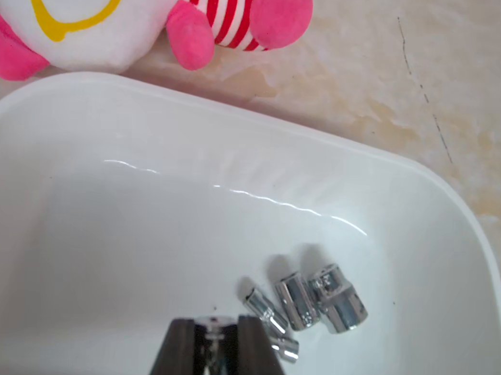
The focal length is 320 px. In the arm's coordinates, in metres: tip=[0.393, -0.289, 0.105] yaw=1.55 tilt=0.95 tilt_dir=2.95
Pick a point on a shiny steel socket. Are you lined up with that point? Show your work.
Shiny steel socket: pixel (213, 361)
Going straight down, the gripper lands at: (213, 335)
Error right in the image ≈ -0.003 m
Error up in the image ≈ -0.005 m
Image right, in the arm's axes = (cos(yaw), sin(yaw)) = (cos(1.55), sin(1.55)) = (0.021, 1.000)
Image up, in the arm's axes = (-sin(yaw), cos(yaw)) = (-1.000, 0.021)
Move = error right × image right + error up × image up = -0.003 × (0.021, 1.000) + (-0.005) × (-1.000, 0.021) = (0.005, -0.003) m
New position = tip + move = (0.393, -0.289) + (0.005, -0.003) = (0.398, -0.292) m
Length of the move = √(0.005² + (-0.003)²) = 0.006 m
Lined up (within 0.02 m)? 0.006 < 0.02, so yes
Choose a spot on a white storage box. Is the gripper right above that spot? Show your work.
White storage box: pixel (97, 82)
Going straight down, the gripper lands at: (213, 335)
Error right in the image ≈ -0.048 m
Error up in the image ≈ 0.097 m
Image right, in the arm's axes = (cos(yaw), sin(yaw)) = (cos(1.55), sin(1.55)) = (0.021, 1.000)
Image up, in the arm's axes = (-sin(yaw), cos(yaw)) = (-1.000, 0.021)
Move = error right × image right + error up × image up = -0.048 × (0.021, 1.000) + 0.097 × (-1.000, 0.021) = (-0.098, -0.046) m
New position = tip + move = (0.393, -0.289) + (-0.098, -0.046) = (0.295, -0.335) m
Length of the move = √((-0.098)² + (-0.046)²) = 0.108 m
Lined up (within 0.02 m)? 0.108 ≥ 0.02, so no
